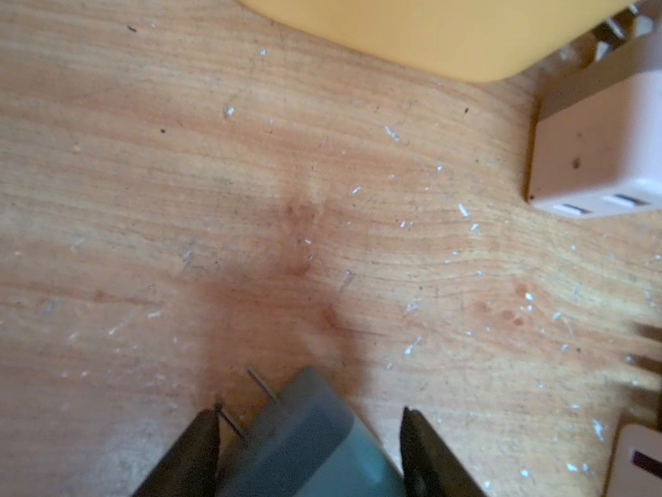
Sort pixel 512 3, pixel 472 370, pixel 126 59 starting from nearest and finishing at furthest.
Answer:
pixel 512 3 < pixel 126 59 < pixel 472 370

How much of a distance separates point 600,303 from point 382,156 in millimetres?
107

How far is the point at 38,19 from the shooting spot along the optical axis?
0.317 ft

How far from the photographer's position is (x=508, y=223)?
13.2 cm

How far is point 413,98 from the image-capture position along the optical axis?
0.414 feet

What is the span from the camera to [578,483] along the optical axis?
0.13 m

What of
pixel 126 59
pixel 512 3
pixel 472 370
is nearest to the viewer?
pixel 512 3

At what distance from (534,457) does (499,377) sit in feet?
0.10

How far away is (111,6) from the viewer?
10.2 cm

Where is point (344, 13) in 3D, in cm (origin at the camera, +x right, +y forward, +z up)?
(0.4, 9.6, 6.7)

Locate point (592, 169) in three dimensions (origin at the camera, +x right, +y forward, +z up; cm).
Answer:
(8.3, 10.8, 2.3)

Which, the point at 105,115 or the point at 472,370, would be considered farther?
the point at 472,370

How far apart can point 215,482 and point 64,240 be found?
0.274 ft

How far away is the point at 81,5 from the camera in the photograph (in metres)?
0.10

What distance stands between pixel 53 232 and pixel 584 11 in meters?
0.16

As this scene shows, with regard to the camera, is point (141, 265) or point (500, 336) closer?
point (141, 265)

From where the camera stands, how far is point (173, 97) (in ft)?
0.34

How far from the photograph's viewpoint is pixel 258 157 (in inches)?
4.36

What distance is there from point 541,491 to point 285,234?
5.22 inches

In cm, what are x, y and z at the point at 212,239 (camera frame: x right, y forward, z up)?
(-4.1, 10.5, 0.3)

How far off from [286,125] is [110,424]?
0.11m

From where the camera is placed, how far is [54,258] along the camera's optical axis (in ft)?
0.31
